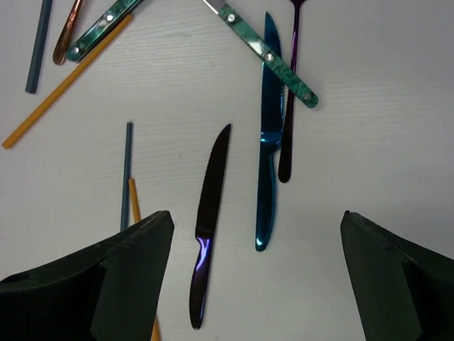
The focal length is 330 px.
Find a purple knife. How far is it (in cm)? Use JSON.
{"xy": [209, 216], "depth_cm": 31.8}
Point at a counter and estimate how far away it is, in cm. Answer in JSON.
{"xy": [424, 99], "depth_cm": 27.7}
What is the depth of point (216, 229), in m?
0.321
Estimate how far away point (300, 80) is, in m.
0.275
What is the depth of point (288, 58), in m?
0.284
